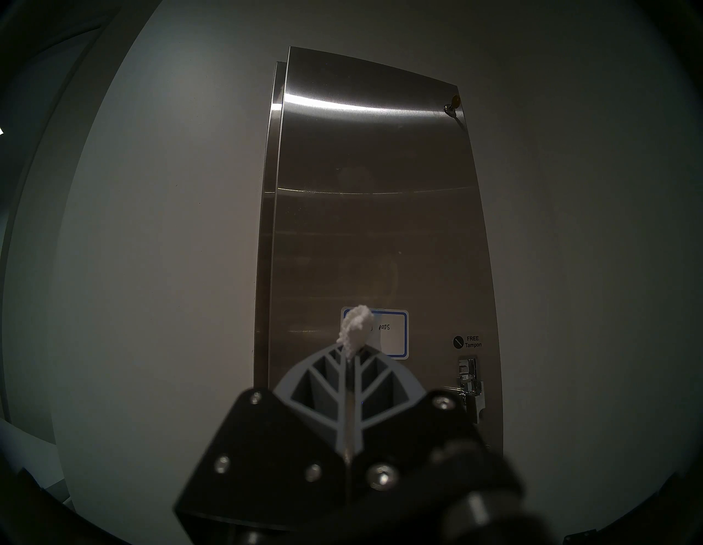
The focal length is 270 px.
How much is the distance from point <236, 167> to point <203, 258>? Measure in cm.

That's roughly 15.0 cm.

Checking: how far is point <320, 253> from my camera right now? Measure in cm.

Point <320, 253> sits about 31.9 cm away.

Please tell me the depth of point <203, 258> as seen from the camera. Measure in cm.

Point <203, 258> sits about 35.3 cm away.

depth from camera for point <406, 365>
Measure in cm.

Depth: 31.3 cm.

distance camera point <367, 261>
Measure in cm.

Roughly 33.3 cm from the viewpoint.

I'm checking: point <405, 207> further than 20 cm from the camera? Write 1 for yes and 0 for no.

1

